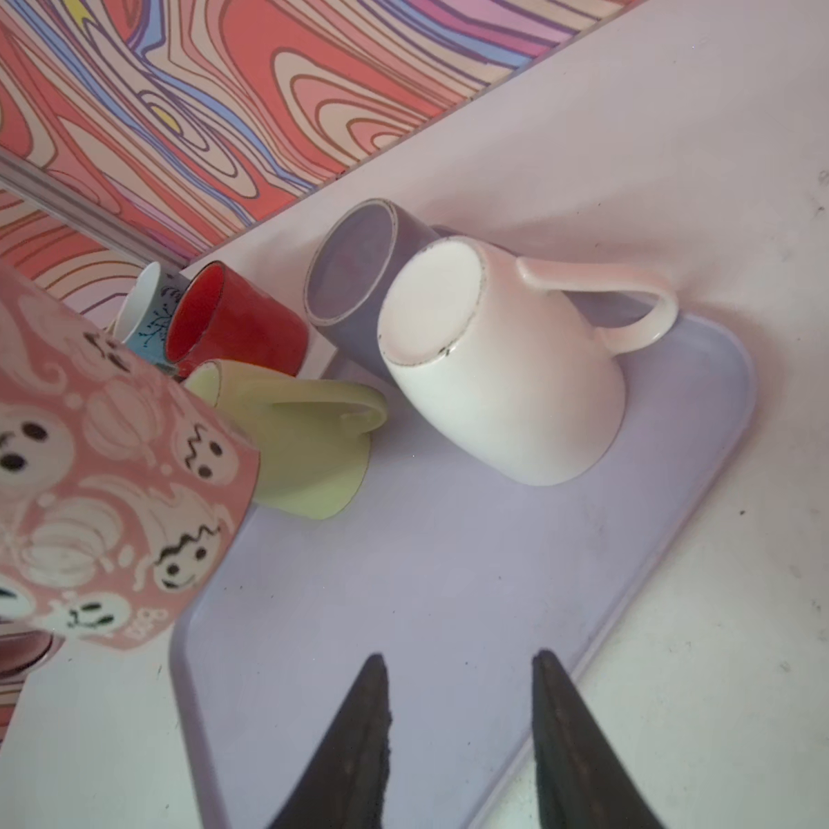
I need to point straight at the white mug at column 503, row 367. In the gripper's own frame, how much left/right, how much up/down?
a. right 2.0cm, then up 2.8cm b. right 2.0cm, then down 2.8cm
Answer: a
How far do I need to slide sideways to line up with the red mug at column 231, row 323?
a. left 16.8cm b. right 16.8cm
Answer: a
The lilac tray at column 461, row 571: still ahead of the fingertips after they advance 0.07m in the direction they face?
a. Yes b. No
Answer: a
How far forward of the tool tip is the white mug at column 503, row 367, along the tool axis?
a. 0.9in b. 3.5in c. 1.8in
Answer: b
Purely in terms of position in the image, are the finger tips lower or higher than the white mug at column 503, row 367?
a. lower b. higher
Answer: a
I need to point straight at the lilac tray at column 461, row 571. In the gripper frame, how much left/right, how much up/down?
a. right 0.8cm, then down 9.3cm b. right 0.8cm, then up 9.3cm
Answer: a
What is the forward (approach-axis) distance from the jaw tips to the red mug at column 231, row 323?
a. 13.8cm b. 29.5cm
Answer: b
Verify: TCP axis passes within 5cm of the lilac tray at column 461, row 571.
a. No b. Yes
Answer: a
